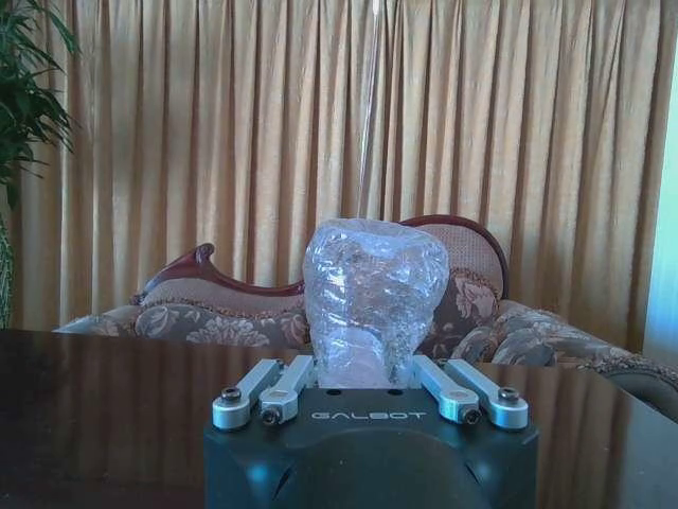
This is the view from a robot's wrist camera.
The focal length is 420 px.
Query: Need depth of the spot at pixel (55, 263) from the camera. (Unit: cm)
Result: 248.4 centimetres
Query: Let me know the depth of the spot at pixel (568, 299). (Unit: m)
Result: 2.359 metres
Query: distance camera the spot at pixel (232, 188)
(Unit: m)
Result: 2.423 metres
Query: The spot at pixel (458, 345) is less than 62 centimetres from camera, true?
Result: No
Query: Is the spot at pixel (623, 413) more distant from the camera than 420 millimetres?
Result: Yes
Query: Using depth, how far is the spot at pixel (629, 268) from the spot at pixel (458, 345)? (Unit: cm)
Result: 151.6 centimetres
